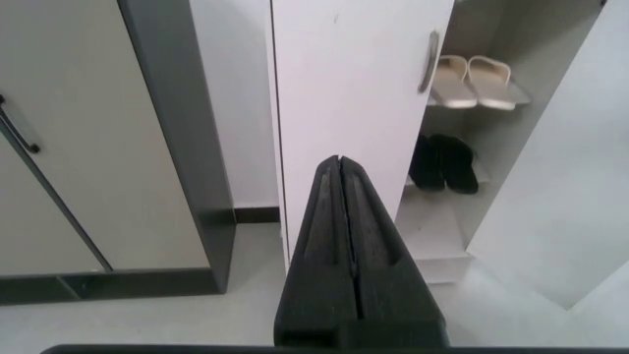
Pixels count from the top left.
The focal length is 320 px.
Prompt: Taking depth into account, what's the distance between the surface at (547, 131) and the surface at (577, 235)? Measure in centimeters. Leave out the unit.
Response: 20.2

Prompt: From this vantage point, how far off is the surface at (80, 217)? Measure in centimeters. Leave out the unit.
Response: 57.6

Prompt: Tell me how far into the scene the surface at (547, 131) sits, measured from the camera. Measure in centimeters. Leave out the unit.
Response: 50.1

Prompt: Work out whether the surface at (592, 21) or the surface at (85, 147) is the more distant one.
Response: surface at (85, 147)

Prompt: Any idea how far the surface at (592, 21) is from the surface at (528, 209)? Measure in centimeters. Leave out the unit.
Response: 31.4

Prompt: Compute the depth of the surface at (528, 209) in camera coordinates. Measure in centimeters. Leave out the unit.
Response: 58.3

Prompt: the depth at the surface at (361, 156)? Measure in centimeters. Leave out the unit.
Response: 52.3

